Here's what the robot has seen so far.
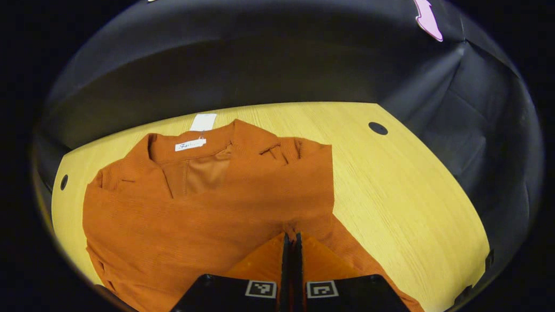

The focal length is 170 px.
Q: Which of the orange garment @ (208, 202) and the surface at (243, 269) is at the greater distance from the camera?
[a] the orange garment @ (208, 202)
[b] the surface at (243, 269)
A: a
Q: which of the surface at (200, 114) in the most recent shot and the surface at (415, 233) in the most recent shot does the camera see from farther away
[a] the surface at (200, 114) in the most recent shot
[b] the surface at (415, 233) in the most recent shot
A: a
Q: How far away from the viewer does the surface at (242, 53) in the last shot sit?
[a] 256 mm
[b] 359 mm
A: a
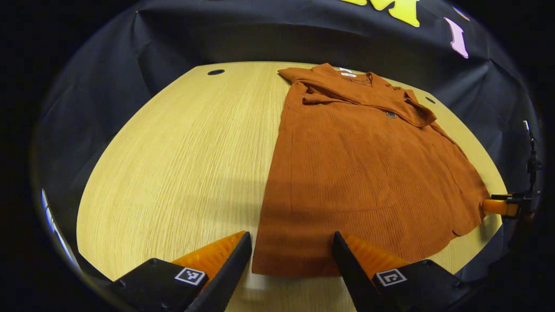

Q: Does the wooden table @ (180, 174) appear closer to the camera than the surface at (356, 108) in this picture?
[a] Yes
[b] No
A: a
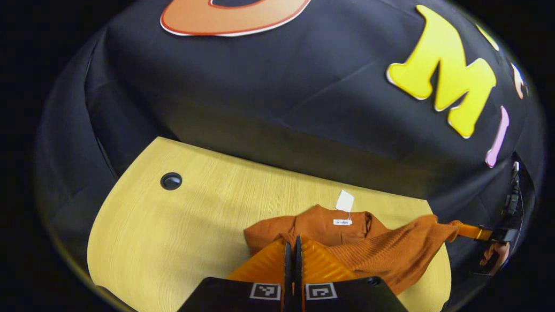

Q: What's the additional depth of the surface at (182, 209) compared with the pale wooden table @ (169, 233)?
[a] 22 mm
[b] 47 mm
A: b
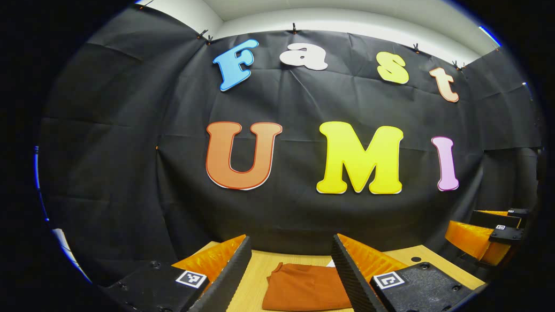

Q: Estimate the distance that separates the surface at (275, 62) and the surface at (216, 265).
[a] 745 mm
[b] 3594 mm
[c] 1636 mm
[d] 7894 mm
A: a
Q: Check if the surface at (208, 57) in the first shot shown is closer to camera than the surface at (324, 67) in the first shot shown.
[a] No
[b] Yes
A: b
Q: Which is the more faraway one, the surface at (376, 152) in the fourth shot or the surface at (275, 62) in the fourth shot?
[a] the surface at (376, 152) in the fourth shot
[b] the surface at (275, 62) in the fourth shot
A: b
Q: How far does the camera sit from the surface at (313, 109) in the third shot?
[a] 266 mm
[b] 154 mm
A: a
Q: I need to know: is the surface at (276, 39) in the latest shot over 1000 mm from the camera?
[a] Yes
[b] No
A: b
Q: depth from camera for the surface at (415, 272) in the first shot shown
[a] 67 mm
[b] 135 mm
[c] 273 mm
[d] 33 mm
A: b
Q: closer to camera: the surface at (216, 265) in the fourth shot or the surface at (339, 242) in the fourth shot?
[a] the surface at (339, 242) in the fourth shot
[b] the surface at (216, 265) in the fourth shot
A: b
